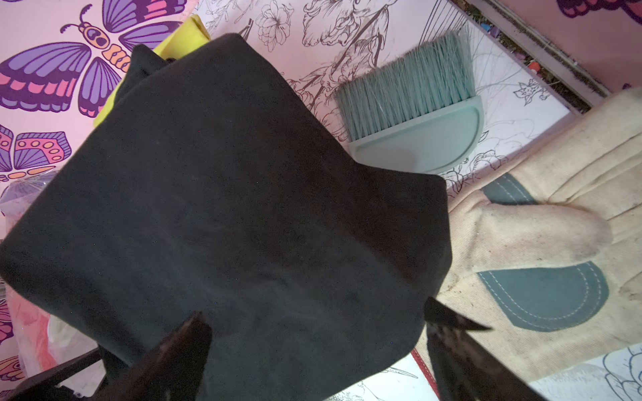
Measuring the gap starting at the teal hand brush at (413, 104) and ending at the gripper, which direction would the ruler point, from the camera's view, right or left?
left

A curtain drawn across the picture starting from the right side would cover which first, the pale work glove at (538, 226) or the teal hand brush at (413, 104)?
the pale work glove

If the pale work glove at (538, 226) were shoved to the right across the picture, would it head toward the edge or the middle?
the edge

